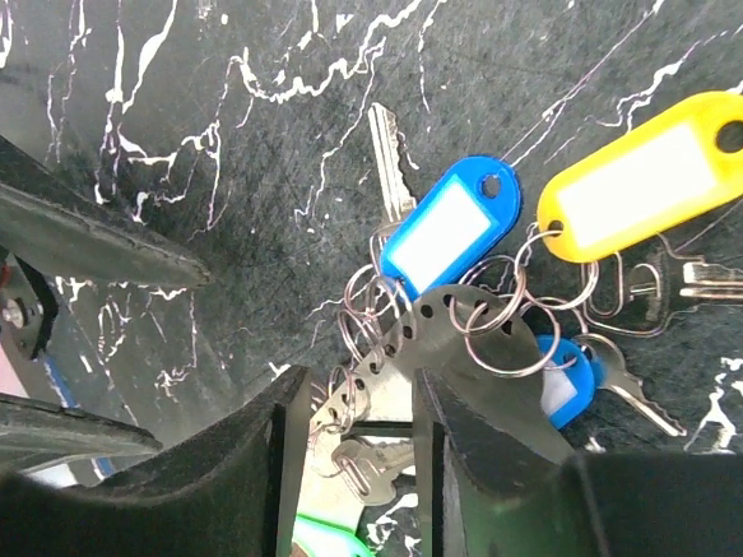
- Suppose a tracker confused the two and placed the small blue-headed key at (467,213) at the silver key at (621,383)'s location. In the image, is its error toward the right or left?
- right
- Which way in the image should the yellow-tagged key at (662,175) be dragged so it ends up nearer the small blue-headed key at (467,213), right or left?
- left
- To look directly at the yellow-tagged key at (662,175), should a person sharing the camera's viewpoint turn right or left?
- right
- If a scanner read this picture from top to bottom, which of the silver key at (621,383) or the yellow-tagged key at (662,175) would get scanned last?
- the silver key
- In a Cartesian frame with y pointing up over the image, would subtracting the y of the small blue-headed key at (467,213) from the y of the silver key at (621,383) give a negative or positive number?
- negative
